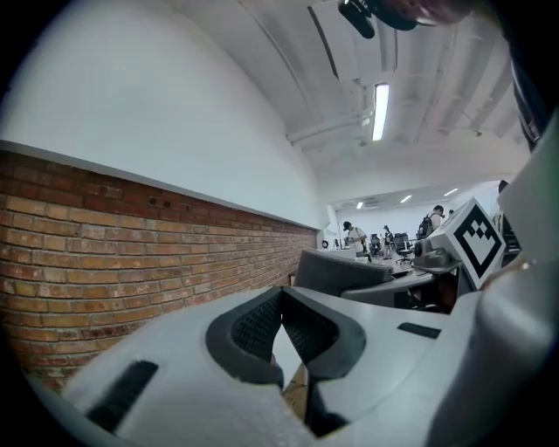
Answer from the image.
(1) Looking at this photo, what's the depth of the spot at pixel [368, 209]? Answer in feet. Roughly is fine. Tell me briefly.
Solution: Roughly 14 ft from the viewpoint.
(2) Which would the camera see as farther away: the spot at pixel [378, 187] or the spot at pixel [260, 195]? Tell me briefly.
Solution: Farther: the spot at pixel [378, 187]
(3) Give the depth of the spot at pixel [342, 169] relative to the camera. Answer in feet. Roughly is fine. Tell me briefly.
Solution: 11 ft.
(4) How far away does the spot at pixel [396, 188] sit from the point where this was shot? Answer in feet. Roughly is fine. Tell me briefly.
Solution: Close to 8 ft.
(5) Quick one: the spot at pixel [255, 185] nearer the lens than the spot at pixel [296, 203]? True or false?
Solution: True
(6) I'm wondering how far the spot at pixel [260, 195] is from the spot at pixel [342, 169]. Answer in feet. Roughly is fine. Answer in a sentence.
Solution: They're about 10 ft apart.
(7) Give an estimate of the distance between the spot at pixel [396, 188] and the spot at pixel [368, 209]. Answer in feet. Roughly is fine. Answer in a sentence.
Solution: They're about 6 ft apart.
